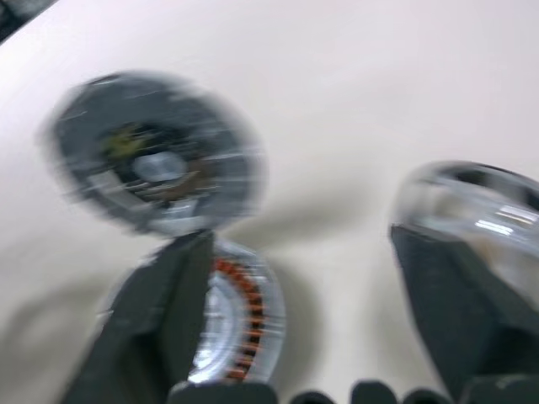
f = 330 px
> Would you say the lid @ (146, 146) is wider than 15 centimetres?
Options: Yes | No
No
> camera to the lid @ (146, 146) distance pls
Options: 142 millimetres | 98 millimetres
142 millimetres
